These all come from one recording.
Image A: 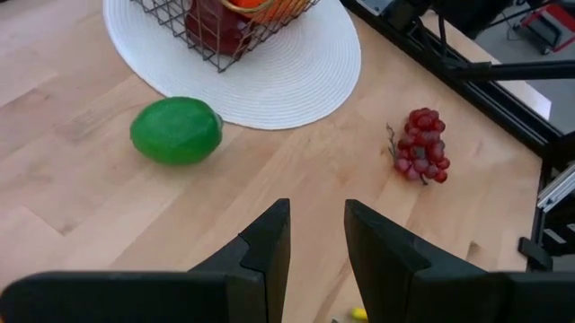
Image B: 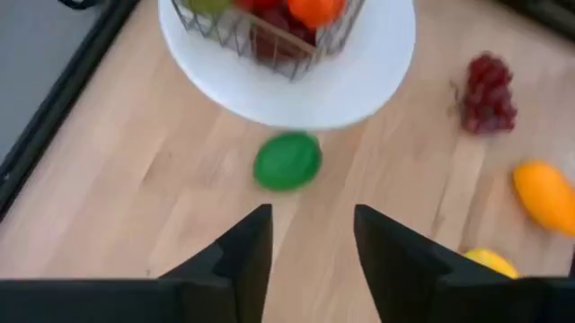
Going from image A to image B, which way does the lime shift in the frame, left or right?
Right.
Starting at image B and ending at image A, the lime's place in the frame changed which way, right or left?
Left.
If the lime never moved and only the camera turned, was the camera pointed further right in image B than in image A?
No.
